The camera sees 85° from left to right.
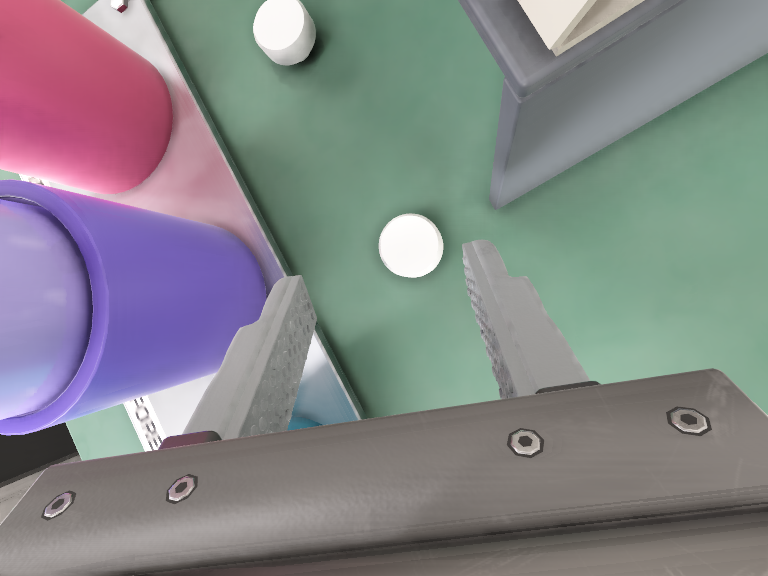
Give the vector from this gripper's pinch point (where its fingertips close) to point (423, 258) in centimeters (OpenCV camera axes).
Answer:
(2.0, -1.4, 6.8)

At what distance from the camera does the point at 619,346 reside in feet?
0.735

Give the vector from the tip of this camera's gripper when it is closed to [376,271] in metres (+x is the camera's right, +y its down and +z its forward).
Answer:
(-0.005, -0.008, 0.101)

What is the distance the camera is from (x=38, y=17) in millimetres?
189

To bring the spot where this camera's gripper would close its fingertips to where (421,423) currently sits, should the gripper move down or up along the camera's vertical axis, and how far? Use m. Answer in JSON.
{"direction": "down", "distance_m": 0.022}

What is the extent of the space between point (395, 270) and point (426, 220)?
3.1cm

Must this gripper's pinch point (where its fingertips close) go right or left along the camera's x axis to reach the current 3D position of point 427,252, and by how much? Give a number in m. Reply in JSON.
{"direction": "right", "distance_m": 0.022}

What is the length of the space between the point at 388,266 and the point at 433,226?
0.105 feet

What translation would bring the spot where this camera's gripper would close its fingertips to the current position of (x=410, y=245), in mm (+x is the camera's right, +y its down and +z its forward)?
(13, -21, 70)

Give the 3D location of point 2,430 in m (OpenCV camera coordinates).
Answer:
(-0.142, 0.053, 0.156)

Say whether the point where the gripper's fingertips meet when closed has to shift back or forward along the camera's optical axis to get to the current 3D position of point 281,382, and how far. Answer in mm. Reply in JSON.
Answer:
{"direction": "back", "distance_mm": 37}

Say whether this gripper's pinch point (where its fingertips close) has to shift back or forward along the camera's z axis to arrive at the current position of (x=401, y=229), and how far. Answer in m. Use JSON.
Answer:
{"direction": "forward", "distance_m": 0.071}

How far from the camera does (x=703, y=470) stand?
48 mm

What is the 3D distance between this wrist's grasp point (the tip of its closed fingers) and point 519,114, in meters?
0.071

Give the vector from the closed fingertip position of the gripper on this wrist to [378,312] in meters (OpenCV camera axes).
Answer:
(-0.004, 0.017, 0.100)

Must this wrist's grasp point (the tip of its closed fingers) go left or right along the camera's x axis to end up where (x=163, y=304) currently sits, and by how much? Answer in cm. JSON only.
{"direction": "left", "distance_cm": 9.1}

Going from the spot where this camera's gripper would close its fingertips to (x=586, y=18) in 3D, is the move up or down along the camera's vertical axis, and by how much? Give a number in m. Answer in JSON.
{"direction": "up", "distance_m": 0.054}

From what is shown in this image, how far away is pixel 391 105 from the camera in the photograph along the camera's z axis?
0.251 metres

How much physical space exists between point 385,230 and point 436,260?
0.104ft

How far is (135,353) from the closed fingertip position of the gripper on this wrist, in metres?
0.101
